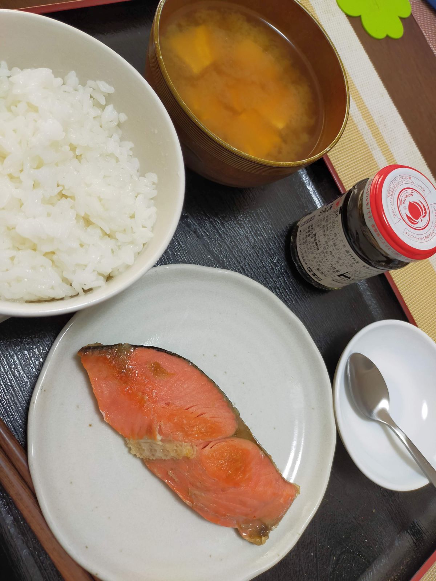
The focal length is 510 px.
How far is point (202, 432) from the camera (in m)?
0.314
